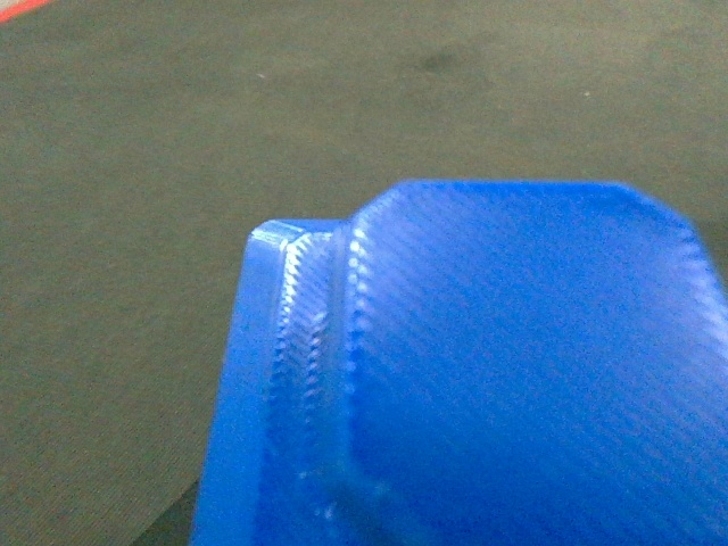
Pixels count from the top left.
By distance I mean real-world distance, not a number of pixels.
> Please determine how far apart point column 30, row 280 and point column 432, row 319 are.
Looks like 28.5 cm.
> Please determine how far apart point column 407, row 209 and point column 437, row 319 are.
Looks like 1.8 cm.
> Please determine how far apart point column 217, row 234 and point column 339, row 240 are.
Looks like 23.8 cm.
> If you measured from the camera, how much farther would point column 30, row 280 be than point column 407, row 209?
19.2 cm more distance.
> Are the camera and point column 432, row 319 less than 10 cm apart? True or false?
True.
> Depth-wise, which is further back, point column 437, row 319 or point column 217, row 234?
Point column 217, row 234.
